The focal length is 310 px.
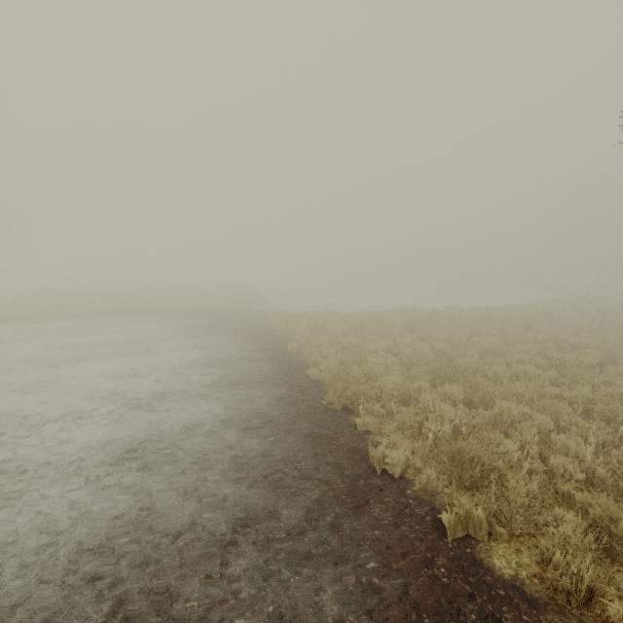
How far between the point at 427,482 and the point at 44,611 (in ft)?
14.5

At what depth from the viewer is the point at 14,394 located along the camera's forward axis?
7.63m

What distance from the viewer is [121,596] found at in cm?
295

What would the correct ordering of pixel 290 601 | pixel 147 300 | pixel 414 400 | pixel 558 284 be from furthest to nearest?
pixel 558 284, pixel 147 300, pixel 414 400, pixel 290 601

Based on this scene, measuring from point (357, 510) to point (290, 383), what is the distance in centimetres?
451

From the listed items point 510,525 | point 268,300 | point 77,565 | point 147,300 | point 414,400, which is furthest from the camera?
point 268,300

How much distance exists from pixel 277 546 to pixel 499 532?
2487 millimetres

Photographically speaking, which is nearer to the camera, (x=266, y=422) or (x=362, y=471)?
(x=362, y=471)

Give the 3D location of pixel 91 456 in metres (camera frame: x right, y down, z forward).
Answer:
(-3.61, 2.38, 5.13)

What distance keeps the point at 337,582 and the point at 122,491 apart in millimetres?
3156

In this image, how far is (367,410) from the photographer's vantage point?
21.1 feet

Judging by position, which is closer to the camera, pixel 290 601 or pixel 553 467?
pixel 290 601

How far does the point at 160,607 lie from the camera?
2840 mm

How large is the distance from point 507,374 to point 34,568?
8903 mm

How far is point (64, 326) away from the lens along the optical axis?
15.8 metres

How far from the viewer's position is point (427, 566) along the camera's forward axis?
3213mm

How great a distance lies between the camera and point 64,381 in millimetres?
8523

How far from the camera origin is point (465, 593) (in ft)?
9.67

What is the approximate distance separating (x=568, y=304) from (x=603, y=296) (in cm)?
1150

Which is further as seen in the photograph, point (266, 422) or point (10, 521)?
point (266, 422)

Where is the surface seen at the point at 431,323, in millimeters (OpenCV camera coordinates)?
(5852, 592, 15164)

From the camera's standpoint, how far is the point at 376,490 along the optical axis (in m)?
4.30
